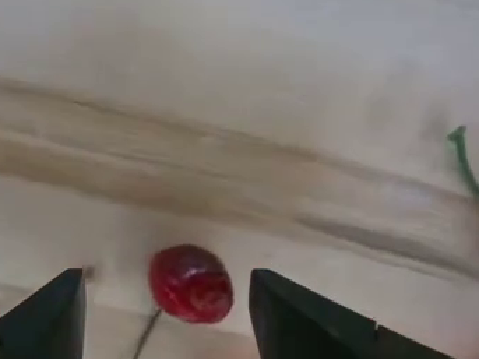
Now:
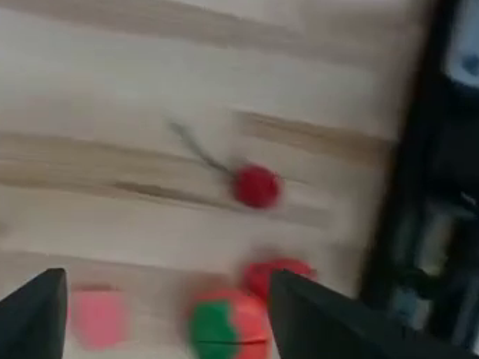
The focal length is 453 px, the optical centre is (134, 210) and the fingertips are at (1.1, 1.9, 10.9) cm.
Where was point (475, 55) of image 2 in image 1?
out of view
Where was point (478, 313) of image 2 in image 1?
out of view
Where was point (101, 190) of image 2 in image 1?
[277, 227]
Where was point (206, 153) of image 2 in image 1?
[477, 182]
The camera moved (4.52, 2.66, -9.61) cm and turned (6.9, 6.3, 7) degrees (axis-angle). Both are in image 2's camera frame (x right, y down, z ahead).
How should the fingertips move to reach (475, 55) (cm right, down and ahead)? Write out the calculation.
Match in image 1: out of view, so can't triangulate
Estimated depth ≈ 22.6 cm
Right of the camera ≈ 17.3 cm
Down from the camera ≈ -7.9 cm
Offset = (right, down, depth) - fingertips = (17.3, -7.9, 22.6) - (1.1, 1.9, 10.9) = (16.2, -9.8, 11.7) cm
Between the fingers? no
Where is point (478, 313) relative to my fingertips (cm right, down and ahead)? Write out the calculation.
Match in image 1: out of view, so can't triangulate
Estimated depth ≈ 25.8 cm
Right of the camera ≈ 19.8 cm
Down from the camera ≈ 5.9 cm
Offset = (right, down, depth) - fingertips = (19.8, 5.9, 25.8) - (1.1, 1.9, 10.9) = (18.7, 4.0, 14.9) cm
Between the fingers? no
